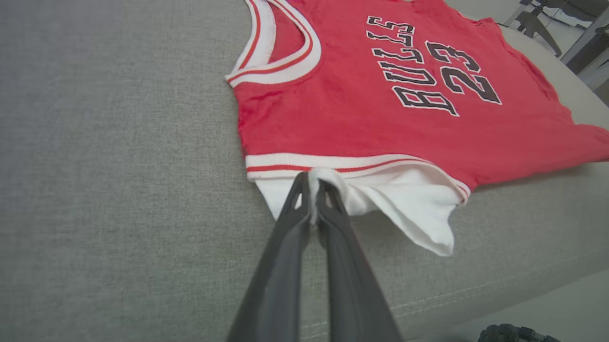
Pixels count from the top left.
Pixel (319,314) has a depth from the camera of 14 centimetres.
The estimated depth of pixel (448,204) from the camera is 15 centimetres.
A string stretched from pixel (489,236) to pixel (154,295) would measure 24 centimetres.
Measured point to point, pixel (88,308) and pixel (193,105) are 13 centimetres apart.
The distance from the camera to pixel (489,236) exceeds that to pixel (154,295) by 7 centimetres.
